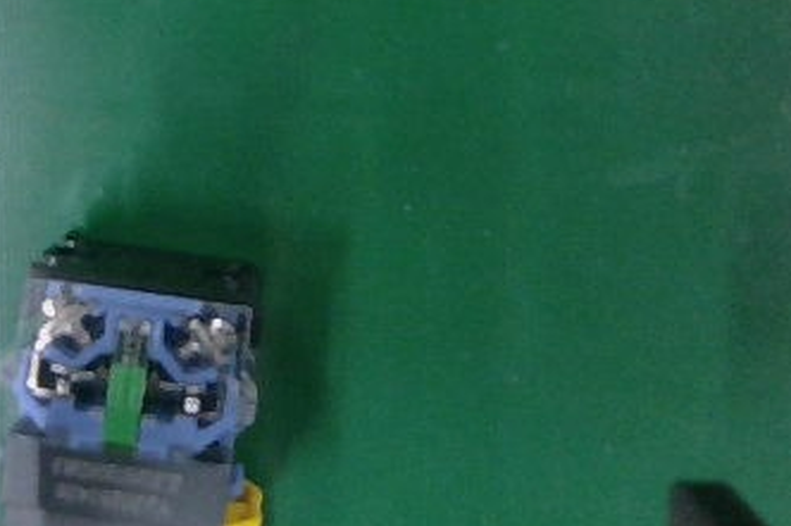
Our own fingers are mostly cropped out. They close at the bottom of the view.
Prompt: What lateral offset separates the blocky green-capped button at 129,424 from the gripper's fingertips in mm? Format: JSON Use signs: + is left.
Response: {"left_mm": 27}

Prompt: you need to point at the blocky green-capped button at 129,424 - up or down in your camera picture? Format: JSON
Response: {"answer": "up"}

Prompt: The blocky green-capped button at 129,424 is how far from the camera in mm? Format: JSON
Response: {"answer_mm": 153}

